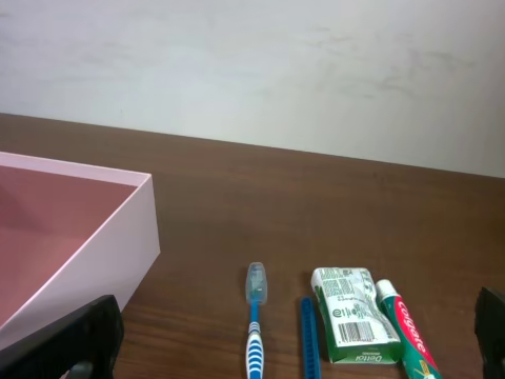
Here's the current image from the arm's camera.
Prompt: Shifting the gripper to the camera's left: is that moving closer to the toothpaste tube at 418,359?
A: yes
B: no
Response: B

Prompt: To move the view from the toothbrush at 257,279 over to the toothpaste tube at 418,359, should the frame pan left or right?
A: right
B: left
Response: A

